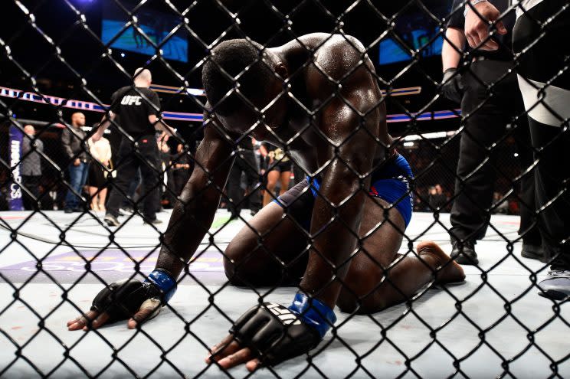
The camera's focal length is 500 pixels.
For the spot at (560, 155) and the spot at (240, 68), whose distance to the camera is larger? Tell me briefly.
Answer: The spot at (560, 155).
What distance is the wristband seen at (313, 312) from the camera at? Answer in a sentence.
Answer: The depth is 0.992 m.
the spot at (321, 236) vs the spot at (166, 278), which is further away
Answer in a sentence.
Answer: The farther one is the spot at (166, 278).
